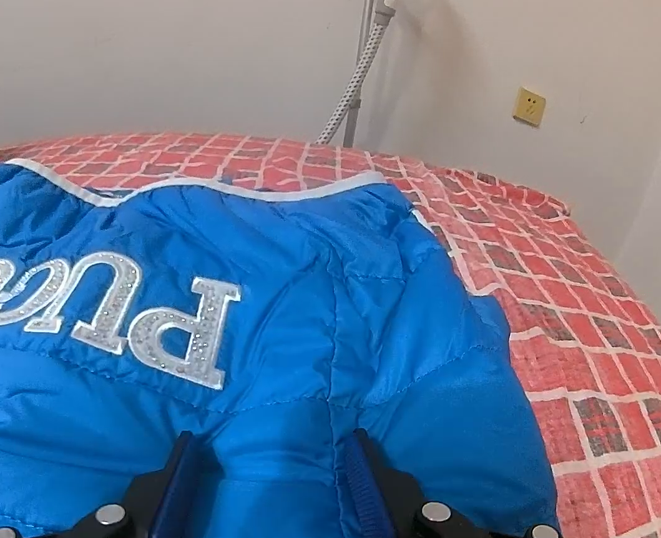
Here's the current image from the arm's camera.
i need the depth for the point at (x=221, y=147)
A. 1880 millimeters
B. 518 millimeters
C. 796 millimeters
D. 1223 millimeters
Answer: B.
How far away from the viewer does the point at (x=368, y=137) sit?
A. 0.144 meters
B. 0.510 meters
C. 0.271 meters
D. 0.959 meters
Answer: D.
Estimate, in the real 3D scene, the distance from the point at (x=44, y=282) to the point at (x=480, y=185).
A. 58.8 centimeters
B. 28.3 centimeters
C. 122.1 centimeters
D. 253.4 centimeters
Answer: A.
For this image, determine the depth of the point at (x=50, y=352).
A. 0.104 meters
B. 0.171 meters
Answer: A.
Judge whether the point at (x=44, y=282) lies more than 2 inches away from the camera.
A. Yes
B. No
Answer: A.
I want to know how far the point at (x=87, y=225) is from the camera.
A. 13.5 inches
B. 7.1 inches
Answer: B.
